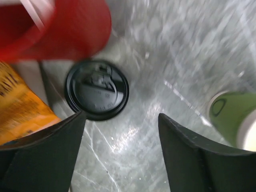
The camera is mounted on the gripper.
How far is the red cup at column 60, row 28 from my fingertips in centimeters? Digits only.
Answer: 8.7
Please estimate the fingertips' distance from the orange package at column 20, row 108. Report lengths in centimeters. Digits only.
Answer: 12.6
